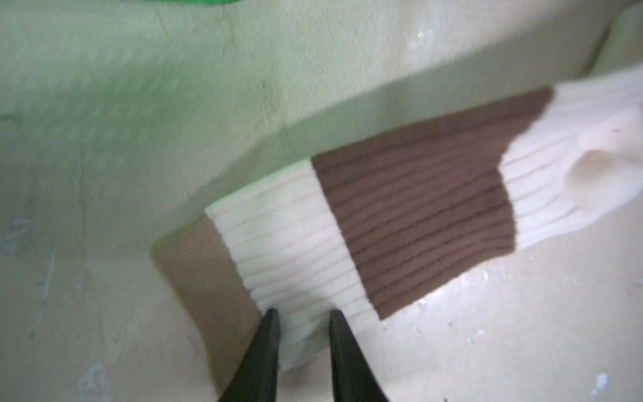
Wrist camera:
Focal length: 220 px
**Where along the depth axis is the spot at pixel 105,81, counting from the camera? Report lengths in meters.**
0.090 m.

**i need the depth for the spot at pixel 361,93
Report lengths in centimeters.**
9.1 cm.

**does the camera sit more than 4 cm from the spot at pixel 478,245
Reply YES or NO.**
YES.

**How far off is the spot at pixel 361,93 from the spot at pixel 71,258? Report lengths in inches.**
5.3 in.

